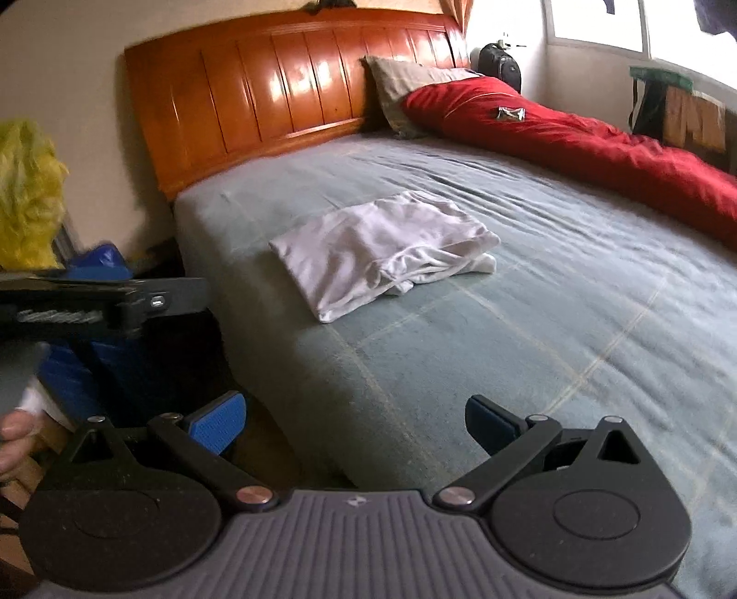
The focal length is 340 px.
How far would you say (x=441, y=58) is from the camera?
1.192 metres

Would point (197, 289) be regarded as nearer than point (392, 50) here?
Yes

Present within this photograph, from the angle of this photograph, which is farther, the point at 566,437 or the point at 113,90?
the point at 113,90

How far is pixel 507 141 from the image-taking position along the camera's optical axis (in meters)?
0.759

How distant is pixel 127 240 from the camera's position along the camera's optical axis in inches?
38.45

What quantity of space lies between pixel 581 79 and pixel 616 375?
251.7cm

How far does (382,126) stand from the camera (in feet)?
3.840

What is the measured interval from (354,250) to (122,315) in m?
0.314

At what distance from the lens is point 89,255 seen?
0.614 m

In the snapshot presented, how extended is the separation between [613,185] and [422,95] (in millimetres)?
728

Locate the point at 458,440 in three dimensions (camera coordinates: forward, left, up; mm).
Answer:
(223, -72, -86)

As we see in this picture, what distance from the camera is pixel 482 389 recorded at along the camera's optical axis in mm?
251

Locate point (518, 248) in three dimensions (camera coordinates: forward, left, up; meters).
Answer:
(0.409, -0.213, 0.091)

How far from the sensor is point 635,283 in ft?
1.069

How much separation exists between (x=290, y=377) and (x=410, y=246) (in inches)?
7.32

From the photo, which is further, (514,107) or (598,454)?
(514,107)

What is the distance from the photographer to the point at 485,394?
0.247m
